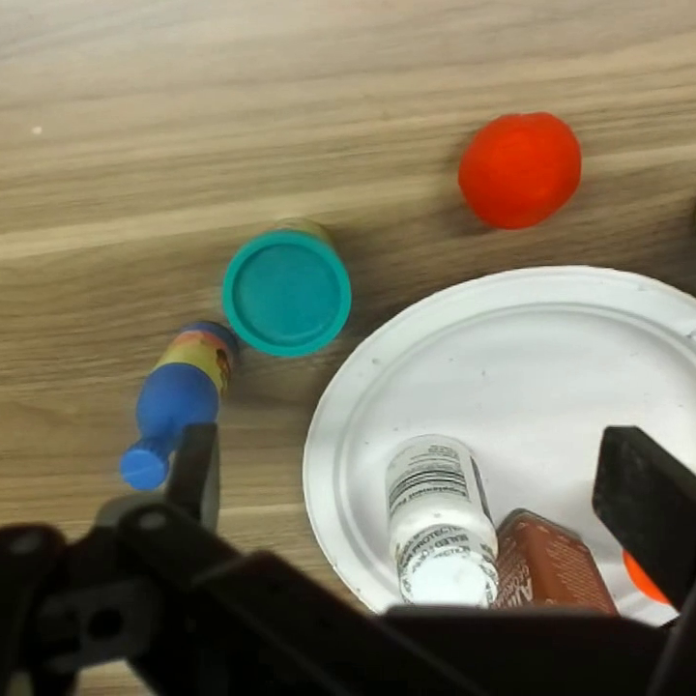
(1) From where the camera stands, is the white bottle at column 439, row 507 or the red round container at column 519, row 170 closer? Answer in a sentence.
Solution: Pretty sure it's the red round container.
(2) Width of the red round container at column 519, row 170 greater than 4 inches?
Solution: no
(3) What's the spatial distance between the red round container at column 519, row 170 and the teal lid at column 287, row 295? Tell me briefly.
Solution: Approximately 3.8 inches.
